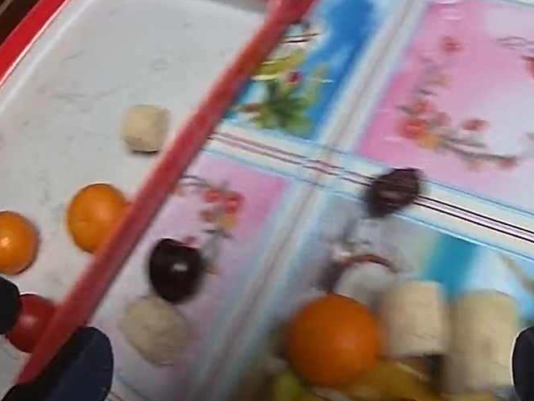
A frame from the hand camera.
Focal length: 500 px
* **the orange fruit at column 331, row 344 width, estimated:** 33 mm.
* **foreground pick, the red tomato at column 35, row 311 vs the orange fruit at column 331, row 344:** The orange fruit.
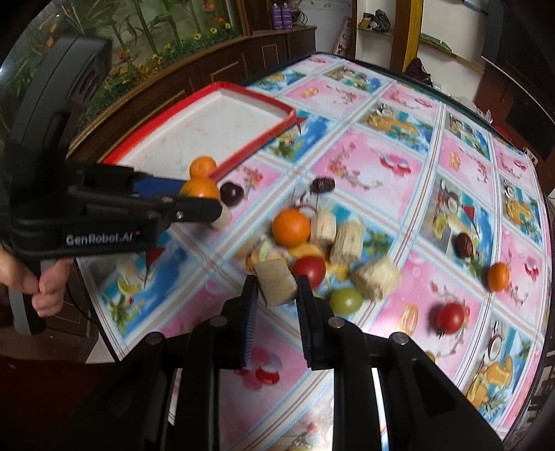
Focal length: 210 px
* **the orange at column 290, row 226 width, estimated:** 34 mm.
* **foreground pick, the red tomato at column 311, row 266 vs the wrinkled dark date at column 321, row 185:** The red tomato.
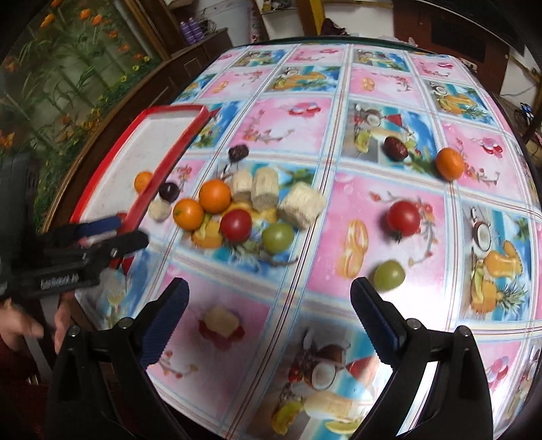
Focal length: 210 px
* **the red tomato at column 236, row 225 width, estimated:** 29 mm.
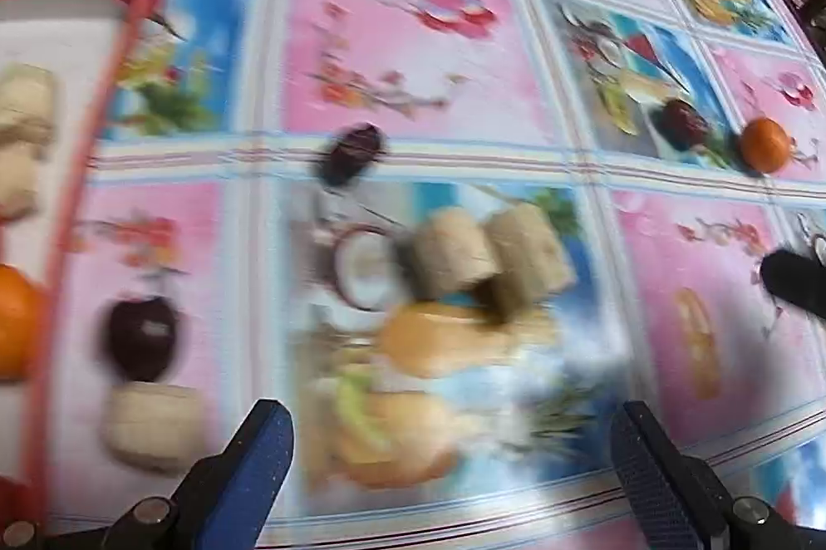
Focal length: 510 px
* **the pale puffed block at column 454, row 257 width, estimated:** 25 mm.
